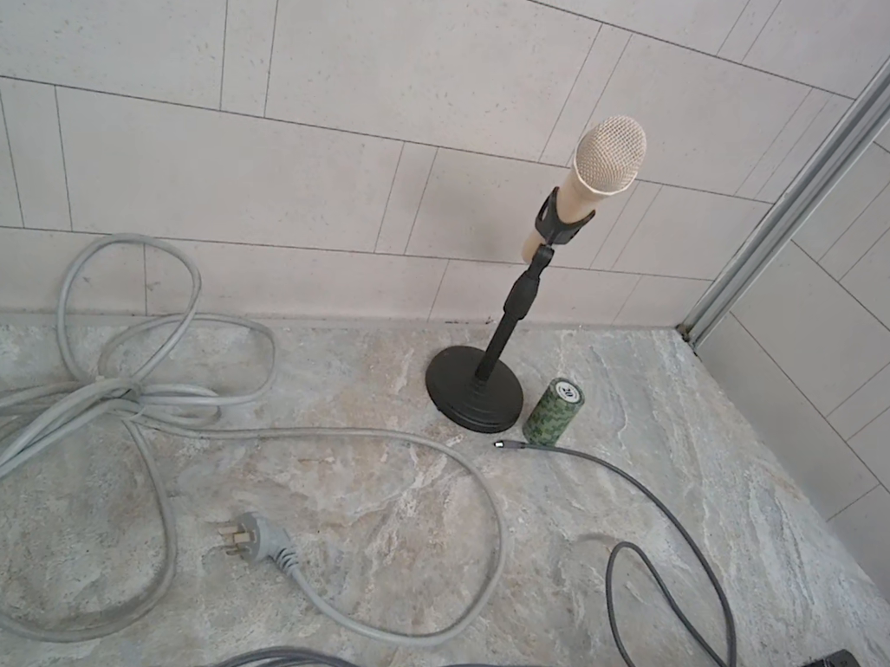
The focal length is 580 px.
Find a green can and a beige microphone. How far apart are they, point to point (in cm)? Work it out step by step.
Green can: at (551, 415), depth ≈ 59.5 cm
Beige microphone: at (609, 155), depth ≈ 40.8 cm
Gap in the image plane ≈ 17.6 cm
Depth gap = 59.5 - 40.8 = 18.7 cm
Straight-line distance = sqrt(gap in the image plane^2 + depth gap^2) = sqrt(17.6^2 + 18.7^2) = 25.7 cm
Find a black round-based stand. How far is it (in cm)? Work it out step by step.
Location: (482, 404)
Opposite edges: (430, 362), (519, 417)
Size in pixels = sqrt((519 - 430)^2 + (417 - 362)^2) = 105 px
Real size ≈ 11.0 cm
Distance = focal length * real size / size in pixels = 580 * 11.0 / 105 = 60.8 cm
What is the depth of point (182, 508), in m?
0.452
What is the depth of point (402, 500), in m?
0.520
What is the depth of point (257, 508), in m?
0.473
